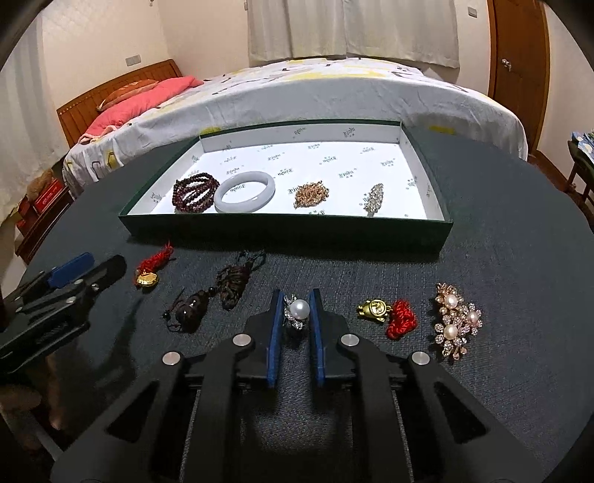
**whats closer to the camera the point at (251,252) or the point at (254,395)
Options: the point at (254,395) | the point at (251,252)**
the point at (254,395)

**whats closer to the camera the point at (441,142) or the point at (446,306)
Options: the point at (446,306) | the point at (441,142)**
the point at (446,306)

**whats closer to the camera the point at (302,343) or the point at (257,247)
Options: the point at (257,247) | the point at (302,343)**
the point at (302,343)

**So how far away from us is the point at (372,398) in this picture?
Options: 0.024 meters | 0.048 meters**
0.048 meters

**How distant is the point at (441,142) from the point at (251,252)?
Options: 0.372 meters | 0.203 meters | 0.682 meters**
0.372 meters

